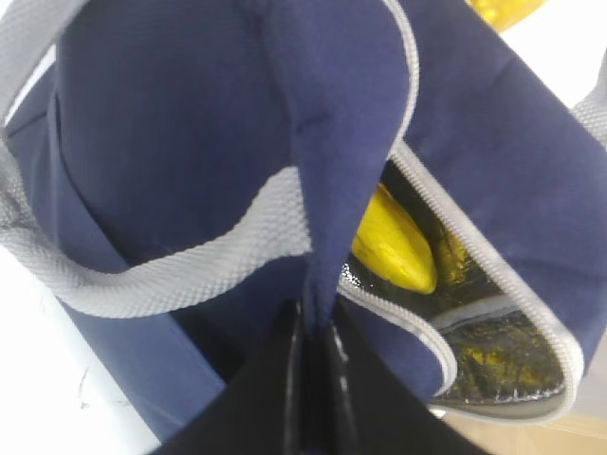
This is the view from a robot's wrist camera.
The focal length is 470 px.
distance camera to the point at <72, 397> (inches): 9.7
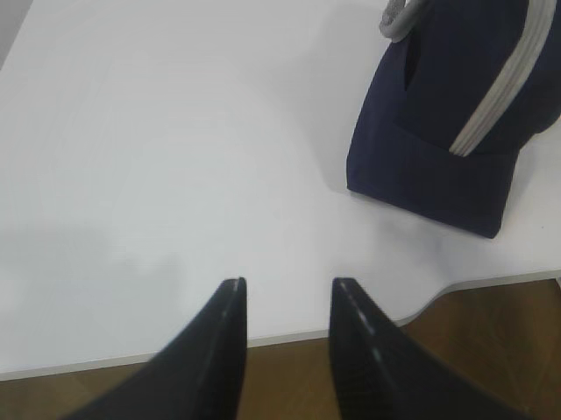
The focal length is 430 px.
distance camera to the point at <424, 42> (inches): 11.0
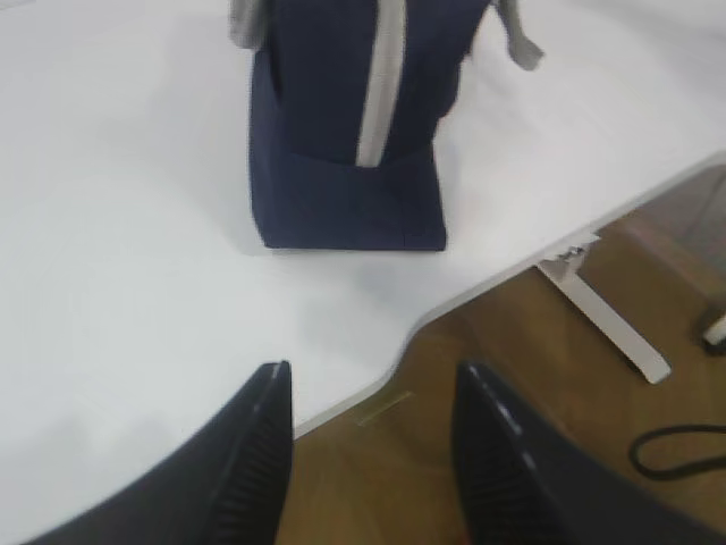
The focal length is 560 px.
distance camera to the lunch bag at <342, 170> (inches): 12.9
